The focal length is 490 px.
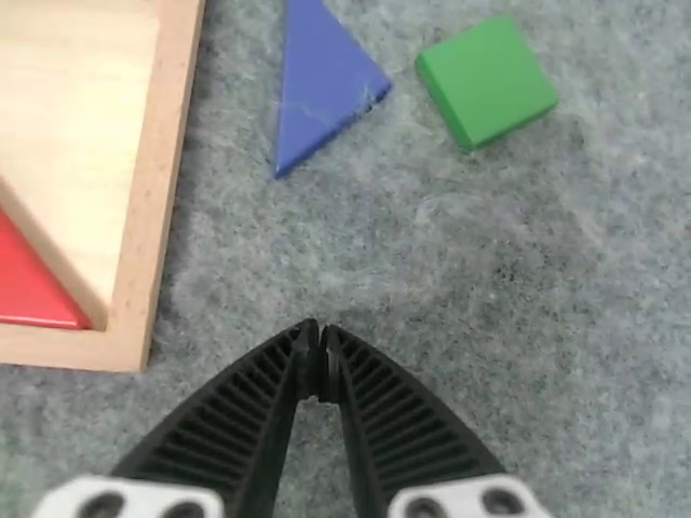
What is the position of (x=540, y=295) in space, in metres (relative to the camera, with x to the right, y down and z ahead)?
(0.067, 0.014, 0.165)

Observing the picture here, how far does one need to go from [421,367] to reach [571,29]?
138 millimetres

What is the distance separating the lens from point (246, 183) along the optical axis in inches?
6.03

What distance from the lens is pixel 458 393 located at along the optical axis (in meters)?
0.154

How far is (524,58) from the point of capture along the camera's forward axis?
0.554ft

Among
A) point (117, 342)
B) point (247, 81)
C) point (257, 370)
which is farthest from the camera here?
point (247, 81)

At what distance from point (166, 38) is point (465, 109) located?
0.314 ft

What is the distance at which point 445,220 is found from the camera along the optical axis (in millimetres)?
163

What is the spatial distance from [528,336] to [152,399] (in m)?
0.118

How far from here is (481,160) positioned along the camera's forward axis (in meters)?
0.168

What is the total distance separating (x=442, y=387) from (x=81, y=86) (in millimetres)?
142

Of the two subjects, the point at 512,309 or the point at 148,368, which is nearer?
the point at 148,368

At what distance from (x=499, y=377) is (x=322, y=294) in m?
0.063

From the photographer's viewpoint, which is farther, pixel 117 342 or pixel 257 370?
pixel 117 342

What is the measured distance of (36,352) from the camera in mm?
126

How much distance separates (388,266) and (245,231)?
1.82 inches

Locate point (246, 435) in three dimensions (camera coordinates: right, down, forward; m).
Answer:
(-0.018, 0.034, 0.092)

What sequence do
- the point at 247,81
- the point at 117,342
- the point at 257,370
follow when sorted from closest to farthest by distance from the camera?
1. the point at 257,370
2. the point at 117,342
3. the point at 247,81

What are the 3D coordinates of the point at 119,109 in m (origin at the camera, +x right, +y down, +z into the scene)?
(-0.066, -0.043, 0.147)

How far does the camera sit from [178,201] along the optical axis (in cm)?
14.9

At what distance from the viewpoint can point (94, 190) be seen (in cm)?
14.2

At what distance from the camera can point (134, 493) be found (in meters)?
0.072

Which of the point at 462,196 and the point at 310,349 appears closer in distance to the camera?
the point at 310,349
